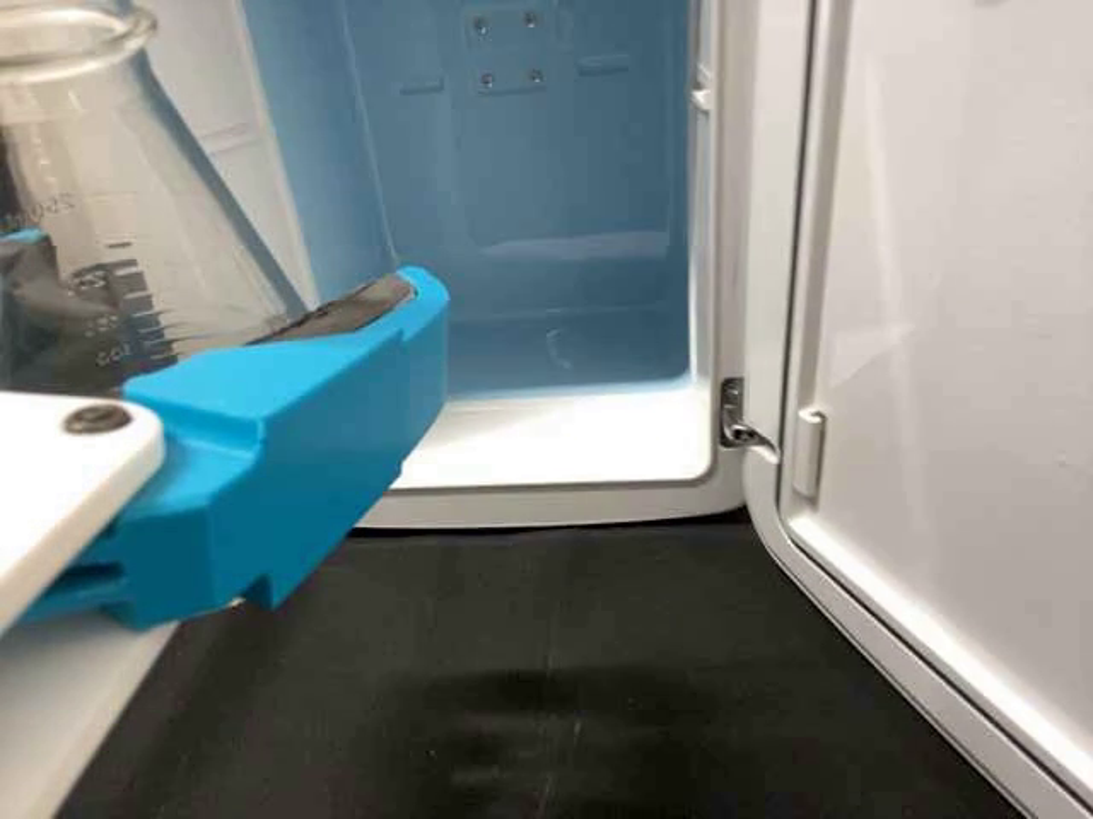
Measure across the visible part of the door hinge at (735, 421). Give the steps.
Actual size ≈ 2.8 cm
Edge pixels: (722, 382), (744, 445)
Size in pixels = √((744 − 722)² + (445 − 382)²) = 67 px
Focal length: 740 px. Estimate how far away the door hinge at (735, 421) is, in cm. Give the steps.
Distance from the camera = focal length × actual size ÷ size in pixels = 740 × 2.8 ÷ 67 = 30.9 cm
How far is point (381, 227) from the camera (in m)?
0.499
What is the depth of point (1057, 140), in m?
0.165
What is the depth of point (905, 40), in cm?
19.7
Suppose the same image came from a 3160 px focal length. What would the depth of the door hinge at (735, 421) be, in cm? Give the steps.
Distance from the camera = focal length × actual size ÷ size in pixels = 3160 × 2.8 ÷ 67 = 132.1 cm
